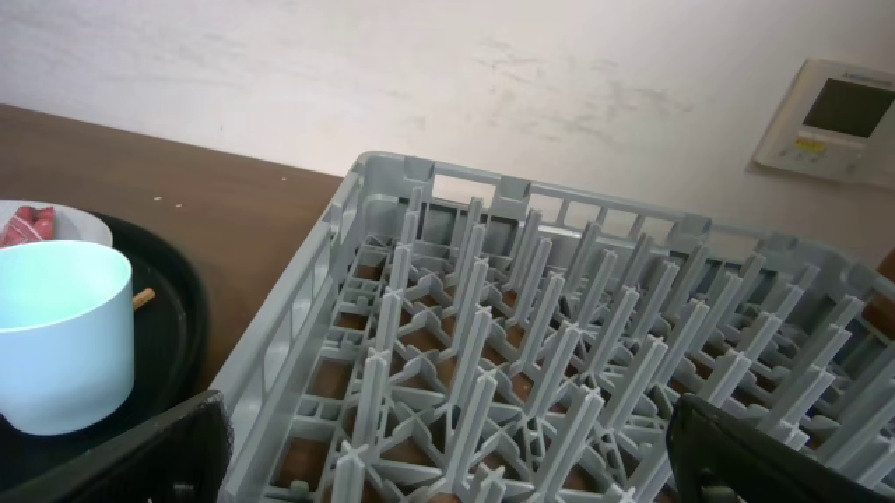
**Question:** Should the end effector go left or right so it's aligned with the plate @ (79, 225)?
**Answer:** left

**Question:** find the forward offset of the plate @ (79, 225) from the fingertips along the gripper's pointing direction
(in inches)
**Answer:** 11.0

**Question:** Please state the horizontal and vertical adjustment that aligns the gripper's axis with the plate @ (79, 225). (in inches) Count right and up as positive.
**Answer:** -12.2, -2.6

